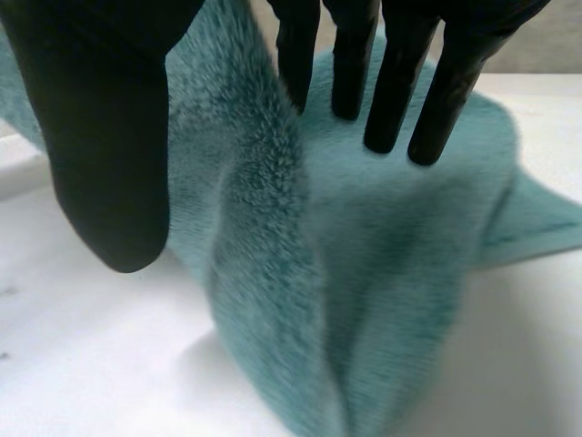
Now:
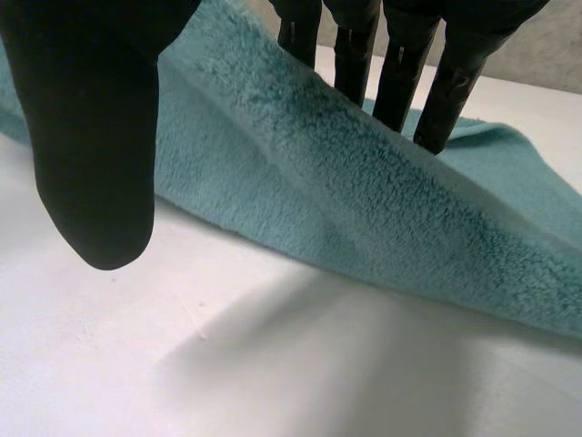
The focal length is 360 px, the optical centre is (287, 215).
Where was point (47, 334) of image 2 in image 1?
out of view
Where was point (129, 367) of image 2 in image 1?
out of view
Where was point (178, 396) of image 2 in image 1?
out of view
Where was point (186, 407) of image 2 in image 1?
out of view
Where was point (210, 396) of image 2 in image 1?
out of view
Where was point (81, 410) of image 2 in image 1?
out of view
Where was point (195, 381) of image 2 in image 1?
out of view
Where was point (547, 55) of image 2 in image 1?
out of view
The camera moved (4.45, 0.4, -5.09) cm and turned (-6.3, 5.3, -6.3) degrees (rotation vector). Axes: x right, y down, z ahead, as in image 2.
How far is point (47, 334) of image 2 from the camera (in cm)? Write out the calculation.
Same point in image 1: out of view, so can't triangulate
Depth by eye ~ 15.7 cm
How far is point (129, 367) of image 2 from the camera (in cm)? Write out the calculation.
Same point in image 1: out of view, so can't triangulate
Depth by eye ~ 14.7 cm
